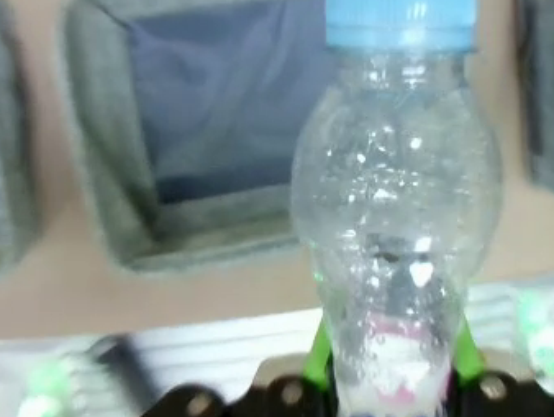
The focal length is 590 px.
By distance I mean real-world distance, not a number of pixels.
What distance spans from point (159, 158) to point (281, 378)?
1.283ft

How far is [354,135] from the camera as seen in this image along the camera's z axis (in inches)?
4.07

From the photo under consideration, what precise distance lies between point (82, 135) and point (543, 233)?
1.396ft

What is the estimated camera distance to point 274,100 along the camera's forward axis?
0.479 m

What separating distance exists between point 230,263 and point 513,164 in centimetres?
27.2

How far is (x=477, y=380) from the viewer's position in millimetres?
109

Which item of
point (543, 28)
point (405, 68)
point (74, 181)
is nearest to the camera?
point (405, 68)

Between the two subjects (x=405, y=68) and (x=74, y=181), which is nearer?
(x=405, y=68)

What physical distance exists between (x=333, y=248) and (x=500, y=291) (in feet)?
2.234

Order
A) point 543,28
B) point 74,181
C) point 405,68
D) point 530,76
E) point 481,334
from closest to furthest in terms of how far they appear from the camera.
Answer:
1. point 405,68
2. point 543,28
3. point 530,76
4. point 74,181
5. point 481,334

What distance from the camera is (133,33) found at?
45.3 centimetres

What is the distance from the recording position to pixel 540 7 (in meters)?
0.420

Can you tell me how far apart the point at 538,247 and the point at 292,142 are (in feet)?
0.871

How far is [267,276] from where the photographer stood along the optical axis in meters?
0.537

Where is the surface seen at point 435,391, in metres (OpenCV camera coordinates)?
(0.030, 0.036, 0.110)

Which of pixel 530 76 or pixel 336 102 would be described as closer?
pixel 336 102

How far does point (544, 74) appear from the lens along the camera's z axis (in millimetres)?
436

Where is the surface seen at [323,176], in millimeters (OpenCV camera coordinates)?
(8, -6, 106)

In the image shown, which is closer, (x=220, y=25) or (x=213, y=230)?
(x=220, y=25)

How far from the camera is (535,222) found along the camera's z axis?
0.534 meters

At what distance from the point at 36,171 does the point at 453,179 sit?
0.462 metres

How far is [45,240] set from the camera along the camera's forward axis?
51.4 cm

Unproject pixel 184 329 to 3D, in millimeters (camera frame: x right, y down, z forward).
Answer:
(-116, 148, 720)
